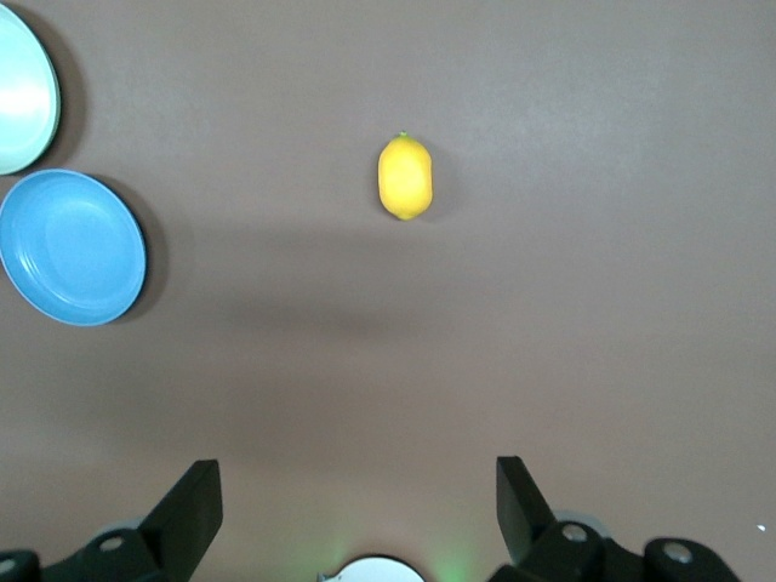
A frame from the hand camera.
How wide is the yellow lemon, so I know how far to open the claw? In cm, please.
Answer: 5.3 centimetres.
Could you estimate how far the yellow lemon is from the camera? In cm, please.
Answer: 46.8 centimetres.
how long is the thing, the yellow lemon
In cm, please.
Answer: 9.2 centimetres.
